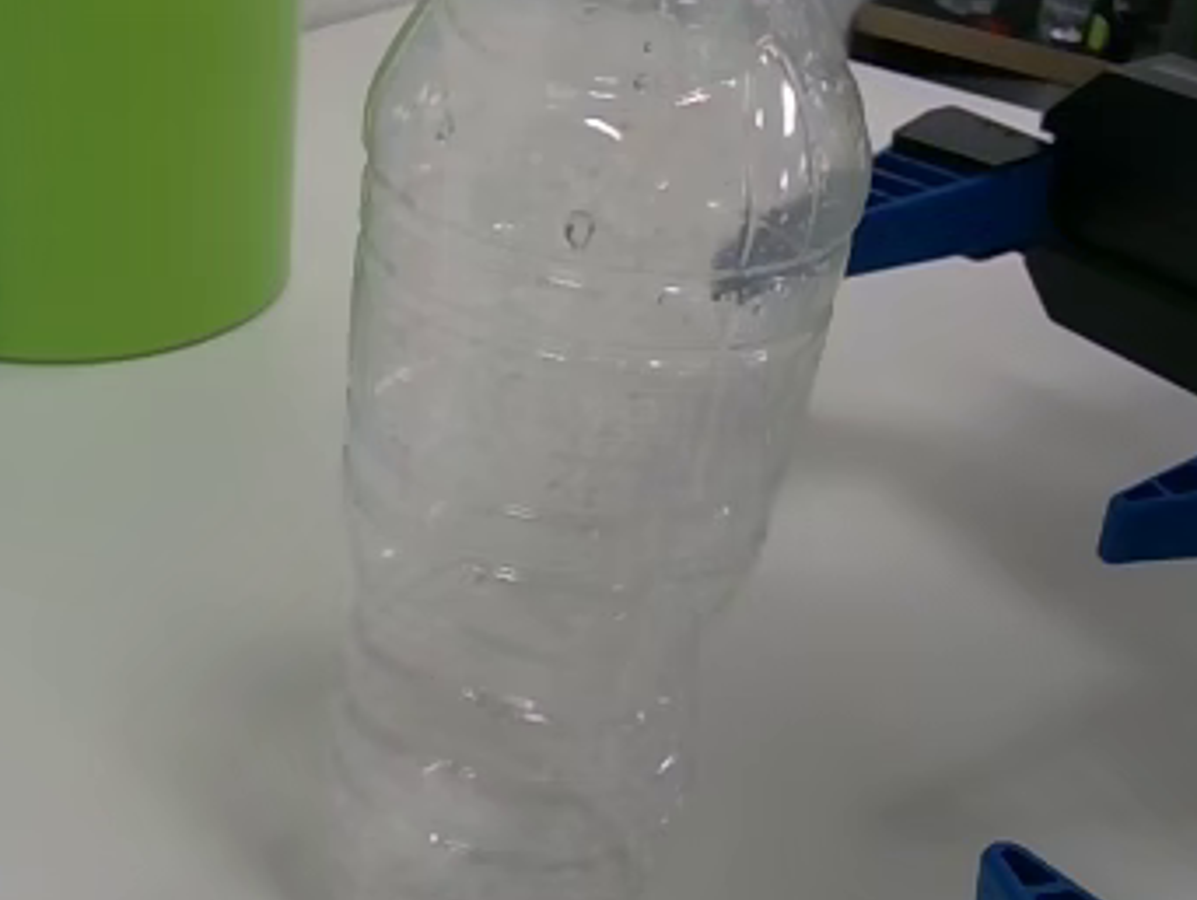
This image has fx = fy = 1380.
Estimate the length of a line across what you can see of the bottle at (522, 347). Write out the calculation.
True span ≈ 6.2 cm
Endpoints: (351, 334), (812, 369)
Span in pixels = √((812 - 351)² + (369 - 334)²) = 462 px
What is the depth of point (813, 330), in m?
0.177
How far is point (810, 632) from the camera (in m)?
0.348
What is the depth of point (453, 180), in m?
0.161
